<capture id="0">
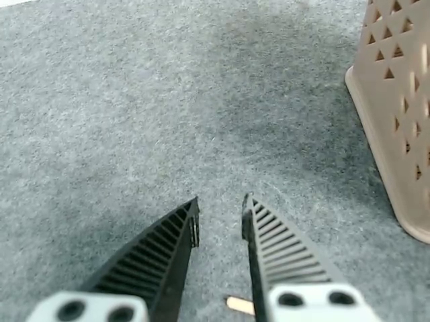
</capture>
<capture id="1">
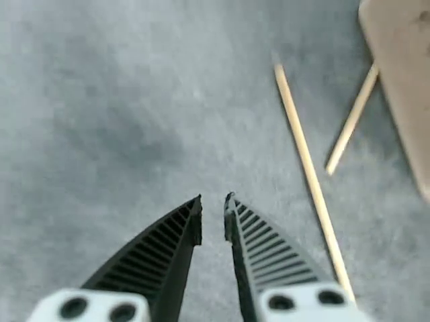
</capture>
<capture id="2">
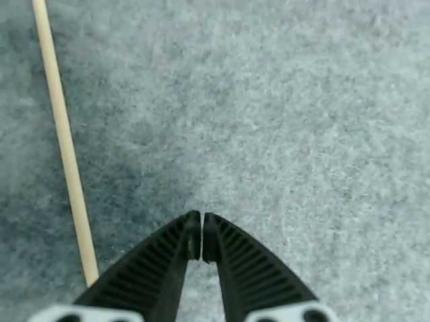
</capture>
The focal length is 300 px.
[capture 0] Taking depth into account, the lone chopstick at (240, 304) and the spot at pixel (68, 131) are 192 mm apart.
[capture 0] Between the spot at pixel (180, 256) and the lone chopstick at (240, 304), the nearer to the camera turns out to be the spot at pixel (180, 256).
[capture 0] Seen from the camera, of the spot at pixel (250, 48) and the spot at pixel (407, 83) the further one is the spot at pixel (250, 48).
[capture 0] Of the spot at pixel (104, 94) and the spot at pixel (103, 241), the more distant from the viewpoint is the spot at pixel (104, 94).
